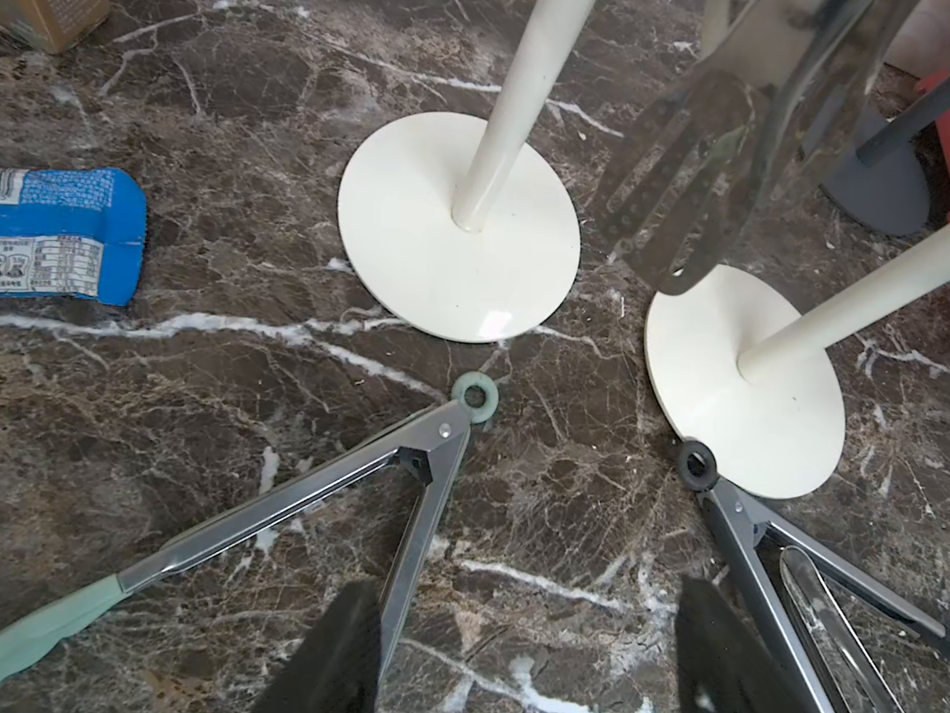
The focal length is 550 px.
Q: Suppose a robot drags the blue packet at (7, 212) a little to the left. Relative to the image, is that toward the centre or away from the centre?
A: away from the centre
Q: To blur out the blue packet at (7, 212) for privacy, which half of the image can stay sharp, right or left?
A: right
